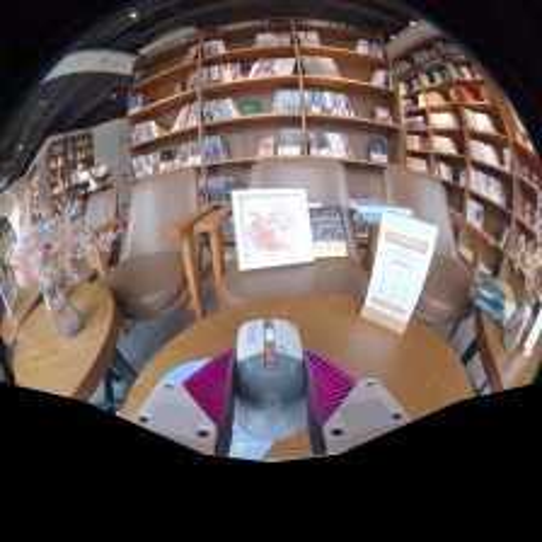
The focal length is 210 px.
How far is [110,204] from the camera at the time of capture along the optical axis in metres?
0.97

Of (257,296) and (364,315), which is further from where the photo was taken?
(257,296)

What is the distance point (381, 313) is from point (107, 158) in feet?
23.04

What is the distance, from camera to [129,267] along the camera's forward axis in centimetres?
83.6

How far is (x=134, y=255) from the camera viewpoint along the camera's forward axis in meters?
0.98

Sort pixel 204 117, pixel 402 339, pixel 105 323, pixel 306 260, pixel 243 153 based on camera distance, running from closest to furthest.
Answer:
pixel 402 339
pixel 105 323
pixel 306 260
pixel 204 117
pixel 243 153

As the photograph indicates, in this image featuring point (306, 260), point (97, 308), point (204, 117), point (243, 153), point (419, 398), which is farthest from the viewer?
point (243, 153)

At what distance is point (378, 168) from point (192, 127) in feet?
5.79

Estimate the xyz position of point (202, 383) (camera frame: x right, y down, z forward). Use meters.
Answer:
(-0.038, 0.062, 0.100)

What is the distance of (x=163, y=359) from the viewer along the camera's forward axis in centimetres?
31.8

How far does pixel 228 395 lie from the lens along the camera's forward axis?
0.09 meters

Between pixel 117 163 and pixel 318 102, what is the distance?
20.395ft

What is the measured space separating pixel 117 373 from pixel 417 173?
1.82 meters

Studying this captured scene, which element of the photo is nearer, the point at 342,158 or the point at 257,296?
the point at 257,296

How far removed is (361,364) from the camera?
11.94 inches

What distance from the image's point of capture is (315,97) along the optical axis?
1.24 metres

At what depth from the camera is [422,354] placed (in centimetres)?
29.2

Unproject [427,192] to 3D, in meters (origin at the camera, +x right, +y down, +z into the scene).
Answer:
(0.805, -0.402, 0.812)

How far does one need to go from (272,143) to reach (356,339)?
6.052ft

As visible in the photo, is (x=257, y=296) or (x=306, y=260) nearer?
(x=257, y=296)

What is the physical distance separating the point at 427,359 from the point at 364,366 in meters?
0.13

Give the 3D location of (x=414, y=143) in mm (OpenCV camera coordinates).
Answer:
(2187, -1920, 2185)

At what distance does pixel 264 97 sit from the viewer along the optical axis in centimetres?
147.2
